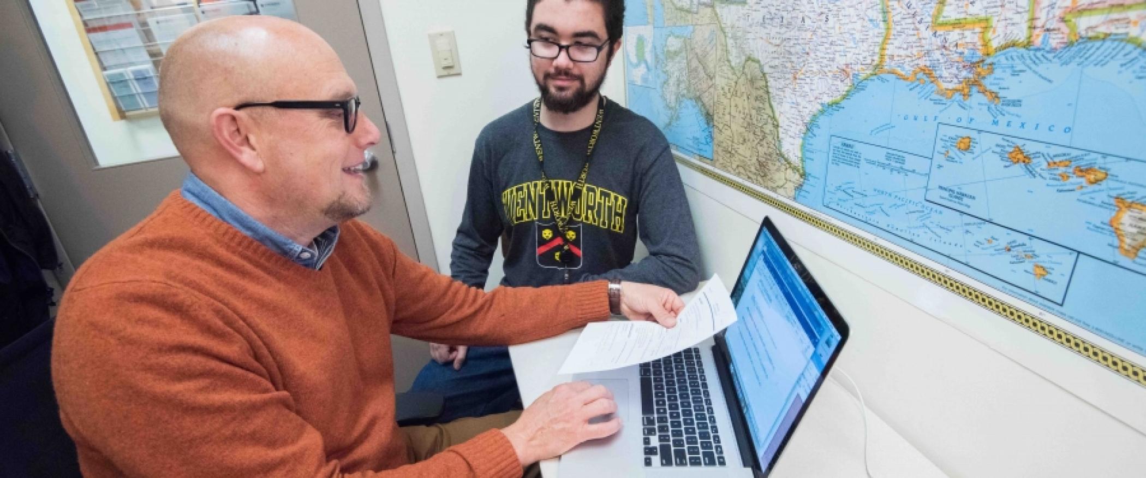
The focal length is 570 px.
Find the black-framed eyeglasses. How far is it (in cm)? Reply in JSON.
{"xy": [318, 106], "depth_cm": 65.1}
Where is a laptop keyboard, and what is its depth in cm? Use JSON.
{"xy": [679, 413], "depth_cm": 72.1}
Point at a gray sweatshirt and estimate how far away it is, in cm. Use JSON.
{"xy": [600, 213], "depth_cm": 112.7}
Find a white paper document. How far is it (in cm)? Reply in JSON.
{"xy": [652, 335], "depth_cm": 82.7}
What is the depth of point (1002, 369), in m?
0.59
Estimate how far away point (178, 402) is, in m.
0.53
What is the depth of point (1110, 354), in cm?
50.6
